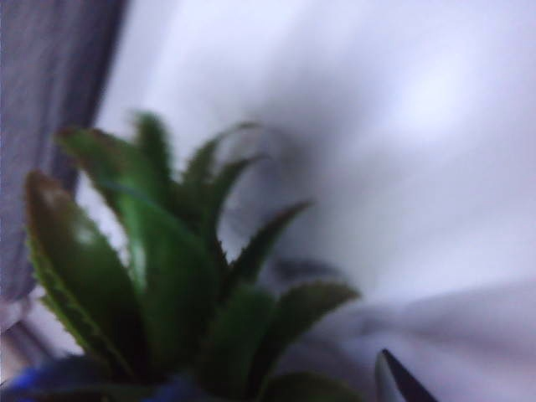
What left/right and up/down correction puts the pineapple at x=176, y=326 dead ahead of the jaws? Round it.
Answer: Left: 1 centimetre and up: 2 centimetres
